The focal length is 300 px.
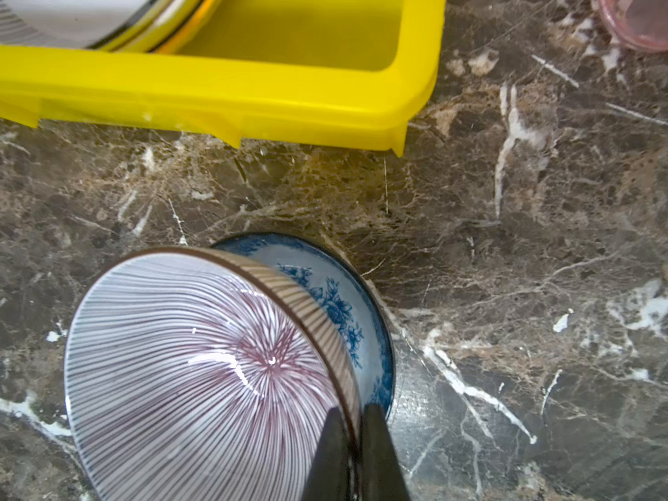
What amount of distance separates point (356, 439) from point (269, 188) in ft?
0.507

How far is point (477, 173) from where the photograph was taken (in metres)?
0.172

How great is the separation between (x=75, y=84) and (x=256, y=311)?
3.86 inches

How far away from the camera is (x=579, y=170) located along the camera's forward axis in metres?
0.160

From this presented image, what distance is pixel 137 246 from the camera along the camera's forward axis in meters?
0.225

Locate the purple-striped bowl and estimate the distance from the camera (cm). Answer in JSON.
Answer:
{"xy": [204, 379], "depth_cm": 14.3}

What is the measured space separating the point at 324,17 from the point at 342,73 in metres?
0.125

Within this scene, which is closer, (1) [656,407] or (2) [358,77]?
(2) [358,77]

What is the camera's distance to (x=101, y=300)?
0.370ft

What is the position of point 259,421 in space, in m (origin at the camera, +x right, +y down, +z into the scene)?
(-0.033, 0.073, 0.141)

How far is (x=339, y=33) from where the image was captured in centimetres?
18.2

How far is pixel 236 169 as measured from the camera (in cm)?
20.5

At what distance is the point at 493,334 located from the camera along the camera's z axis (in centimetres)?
17.4

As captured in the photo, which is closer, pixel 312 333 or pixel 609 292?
pixel 312 333

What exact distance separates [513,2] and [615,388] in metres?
0.212

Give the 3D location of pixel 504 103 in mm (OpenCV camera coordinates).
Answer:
(98, -79, 167)

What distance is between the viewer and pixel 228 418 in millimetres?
143

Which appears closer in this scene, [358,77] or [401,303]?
[358,77]

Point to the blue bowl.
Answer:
(338, 300)
